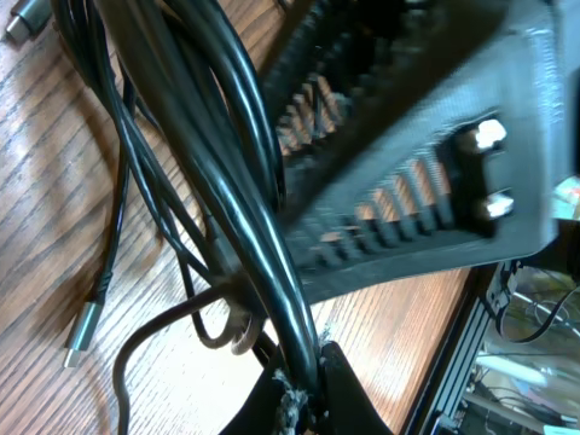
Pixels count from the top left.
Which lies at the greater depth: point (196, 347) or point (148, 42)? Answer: point (196, 347)
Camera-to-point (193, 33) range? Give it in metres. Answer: ~0.075 m
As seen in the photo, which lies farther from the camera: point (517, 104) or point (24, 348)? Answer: point (24, 348)
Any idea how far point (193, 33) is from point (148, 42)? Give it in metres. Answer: ~0.011 m
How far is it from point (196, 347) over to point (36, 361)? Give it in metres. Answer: ~0.078 m
